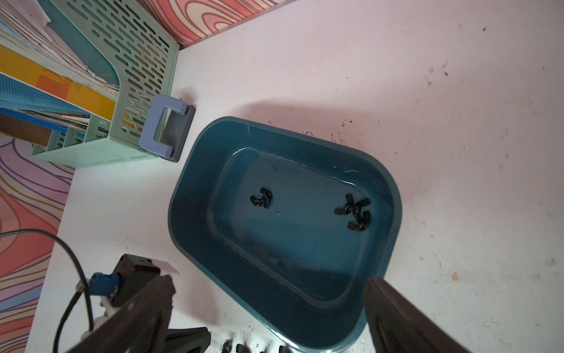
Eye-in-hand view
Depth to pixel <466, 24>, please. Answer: 229mm
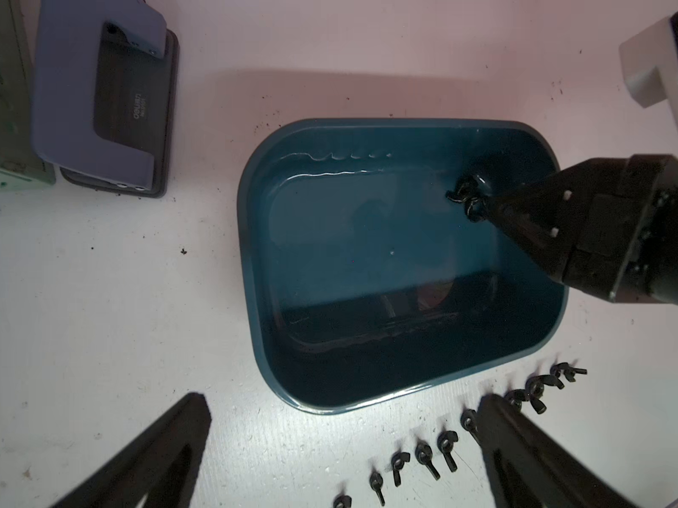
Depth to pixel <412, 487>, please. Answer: 263mm
